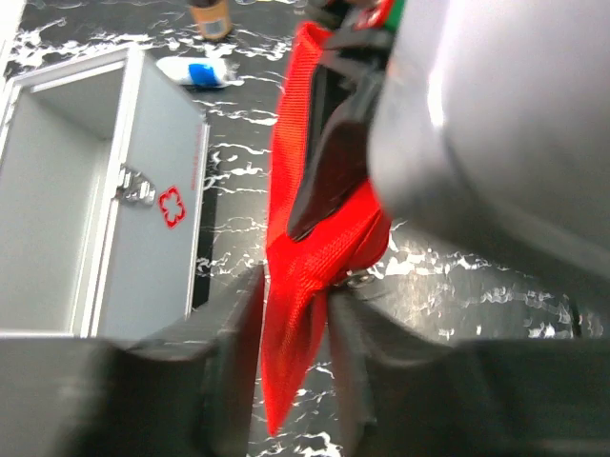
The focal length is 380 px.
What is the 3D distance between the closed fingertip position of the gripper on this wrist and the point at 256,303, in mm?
23

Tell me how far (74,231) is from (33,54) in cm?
28.4

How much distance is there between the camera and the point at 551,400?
30mm

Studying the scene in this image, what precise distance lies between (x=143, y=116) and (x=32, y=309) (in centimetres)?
22.4

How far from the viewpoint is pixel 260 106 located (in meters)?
0.475

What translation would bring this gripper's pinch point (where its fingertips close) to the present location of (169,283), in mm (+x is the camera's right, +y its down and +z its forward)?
(-112, 27, 180)

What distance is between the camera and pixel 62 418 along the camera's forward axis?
36 mm

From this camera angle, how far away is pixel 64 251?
0.400m

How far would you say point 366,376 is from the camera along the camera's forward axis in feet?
0.252

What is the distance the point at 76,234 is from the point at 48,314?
3.56 inches

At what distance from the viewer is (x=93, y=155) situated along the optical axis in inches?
17.57

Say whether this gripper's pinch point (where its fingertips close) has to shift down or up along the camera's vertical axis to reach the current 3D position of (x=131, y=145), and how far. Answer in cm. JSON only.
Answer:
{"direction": "up", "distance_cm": 8.7}

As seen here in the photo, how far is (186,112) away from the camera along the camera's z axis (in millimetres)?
372

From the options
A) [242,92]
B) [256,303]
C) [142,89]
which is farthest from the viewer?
[242,92]

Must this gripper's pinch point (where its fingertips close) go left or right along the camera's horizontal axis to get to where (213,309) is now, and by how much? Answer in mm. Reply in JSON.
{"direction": "left", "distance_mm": 21}

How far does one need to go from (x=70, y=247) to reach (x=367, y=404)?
425 mm

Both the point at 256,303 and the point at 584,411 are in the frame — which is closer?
the point at 584,411

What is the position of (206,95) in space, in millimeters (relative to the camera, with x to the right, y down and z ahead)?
(-119, -175, 482)

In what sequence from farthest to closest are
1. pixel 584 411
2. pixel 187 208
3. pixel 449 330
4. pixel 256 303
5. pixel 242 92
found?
pixel 242 92 → pixel 449 330 → pixel 187 208 → pixel 256 303 → pixel 584 411

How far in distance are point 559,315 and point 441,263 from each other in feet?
0.439

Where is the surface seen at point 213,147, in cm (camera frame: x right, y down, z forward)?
(-10.5, -10.3, 46.1)

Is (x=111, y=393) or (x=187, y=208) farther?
(x=187, y=208)

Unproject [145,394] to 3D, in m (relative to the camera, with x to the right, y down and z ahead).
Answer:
(-0.020, 0.021, 0.048)

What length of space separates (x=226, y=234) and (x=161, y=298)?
128 mm

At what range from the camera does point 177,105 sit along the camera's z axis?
0.359 metres

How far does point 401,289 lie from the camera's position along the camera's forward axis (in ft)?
1.335

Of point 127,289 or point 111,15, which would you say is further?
point 111,15
